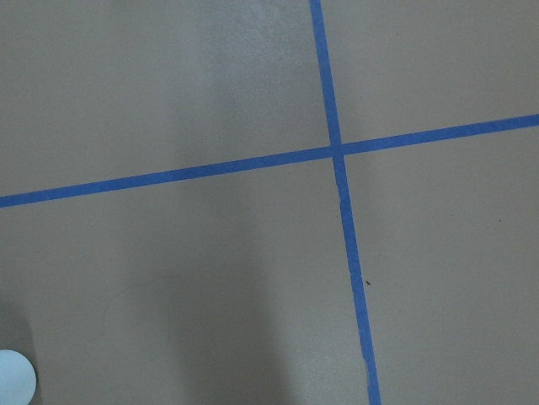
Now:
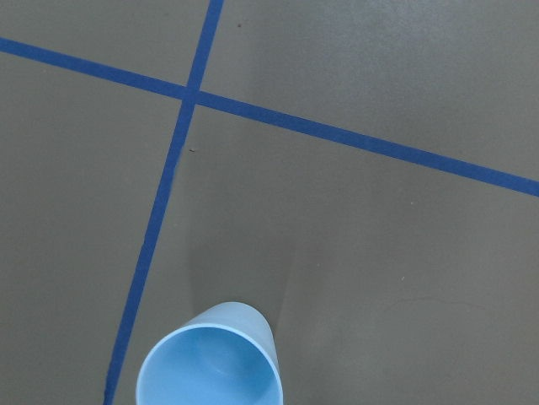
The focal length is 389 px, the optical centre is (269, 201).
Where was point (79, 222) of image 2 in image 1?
out of view
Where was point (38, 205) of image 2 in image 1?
out of view
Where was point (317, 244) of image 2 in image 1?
[38, 283]
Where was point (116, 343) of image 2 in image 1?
out of view
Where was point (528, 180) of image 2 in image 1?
[162, 172]
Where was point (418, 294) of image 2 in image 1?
[123, 287]
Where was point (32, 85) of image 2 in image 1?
out of view
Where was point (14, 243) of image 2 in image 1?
out of view
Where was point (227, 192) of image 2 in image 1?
out of view
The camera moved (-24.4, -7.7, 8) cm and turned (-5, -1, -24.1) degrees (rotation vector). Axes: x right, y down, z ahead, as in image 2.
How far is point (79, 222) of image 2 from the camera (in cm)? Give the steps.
In image 1: out of view, so can't triangulate
Depth by eye ≈ 28.9 cm
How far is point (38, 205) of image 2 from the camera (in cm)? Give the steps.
In image 1: out of view, so can't triangulate
Depth by eye ≈ 29.1 cm
